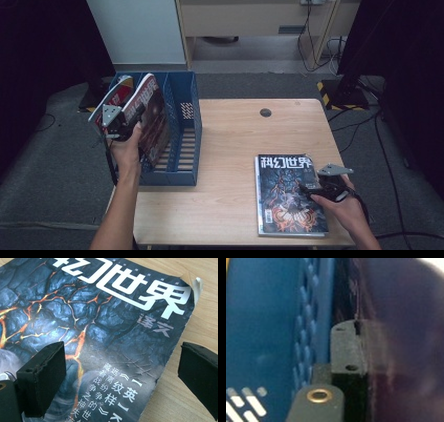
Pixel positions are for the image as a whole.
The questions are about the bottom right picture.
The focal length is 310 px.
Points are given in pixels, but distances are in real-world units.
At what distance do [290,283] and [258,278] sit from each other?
0.79 inches

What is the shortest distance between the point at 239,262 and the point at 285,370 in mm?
82

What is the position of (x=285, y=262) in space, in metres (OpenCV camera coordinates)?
(-0.030, -0.047, 0.186)

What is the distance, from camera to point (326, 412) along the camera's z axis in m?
0.069

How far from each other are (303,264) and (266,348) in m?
0.070

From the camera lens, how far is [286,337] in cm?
21.0

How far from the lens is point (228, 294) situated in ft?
0.610

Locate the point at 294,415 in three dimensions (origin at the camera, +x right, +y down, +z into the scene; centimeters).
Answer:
(-0.9, 1.6, 6.8)

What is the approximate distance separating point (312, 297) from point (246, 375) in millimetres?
109

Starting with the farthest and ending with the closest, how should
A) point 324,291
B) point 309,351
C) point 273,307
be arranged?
1. point 273,307
2. point 309,351
3. point 324,291

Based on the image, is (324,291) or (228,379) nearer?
(324,291)

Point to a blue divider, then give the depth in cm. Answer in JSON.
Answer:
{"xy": [270, 301], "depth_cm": 19.5}

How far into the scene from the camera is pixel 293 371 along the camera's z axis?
0.678 feet

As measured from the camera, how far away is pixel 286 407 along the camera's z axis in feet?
0.783

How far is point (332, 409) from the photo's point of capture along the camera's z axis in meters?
0.070

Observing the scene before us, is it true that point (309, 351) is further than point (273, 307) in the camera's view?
No

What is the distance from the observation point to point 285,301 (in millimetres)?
198

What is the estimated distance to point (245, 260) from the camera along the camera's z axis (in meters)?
0.179
